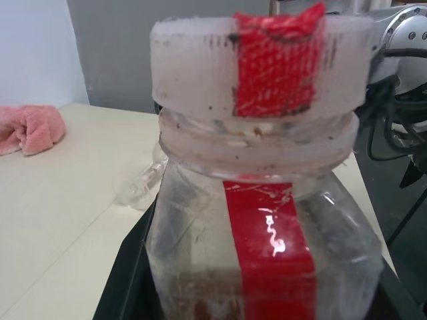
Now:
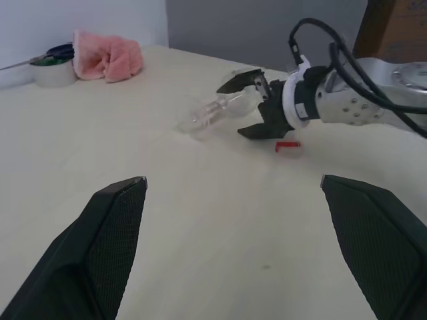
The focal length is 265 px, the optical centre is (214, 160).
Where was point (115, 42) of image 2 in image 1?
[30, 114]
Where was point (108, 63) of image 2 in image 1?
[24, 136]
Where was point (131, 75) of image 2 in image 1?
[53, 143]
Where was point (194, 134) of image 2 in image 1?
[134, 204]
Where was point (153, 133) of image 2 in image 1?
[90, 211]
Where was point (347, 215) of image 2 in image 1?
on the gripper
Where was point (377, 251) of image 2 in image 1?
on the gripper
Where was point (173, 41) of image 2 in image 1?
[93, 98]
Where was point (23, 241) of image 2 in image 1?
out of view
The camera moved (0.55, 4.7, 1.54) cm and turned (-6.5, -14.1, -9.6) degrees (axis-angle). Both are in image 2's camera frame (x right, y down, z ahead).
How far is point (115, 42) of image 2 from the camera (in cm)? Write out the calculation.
Match in image 1: (30, 114)
Lens distortion: small
Without the rotation = (30, 114) rotated by (6.5, 14.1, 9.6) degrees = (121, 67)
Parallax in y = 67 - 42 = 25 px
Pixels from centre = 67 - 160 = -93 px
Depth = (focal length · move down - pixels from centre · move ahead) / parallax = (265 · 4.7 - (-93) · 1.54) / 25 = (1245.5 - (-143.22)) / 25 = 1388.72 / 25 = 55.5 cm
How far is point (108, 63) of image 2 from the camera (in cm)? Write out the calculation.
Match in image 1: (24, 136)
Lens distortion: small
Without the rotation = (24, 136) rotated by (6.5, 14.1, 9.6) degrees = (114, 87)
Parallax in y = 87 - 63 = 24 px
Pixels from centre = 87 - 160 = -73 px
Depth = (focal length · move down - pixels from centre · move ahead) / parallax = (265 · 4.7 - (-73) · 1.54) / 24 = (1245.5 - (-112.42)) / 24 = 1357.92 / 24 = 56.6 cm
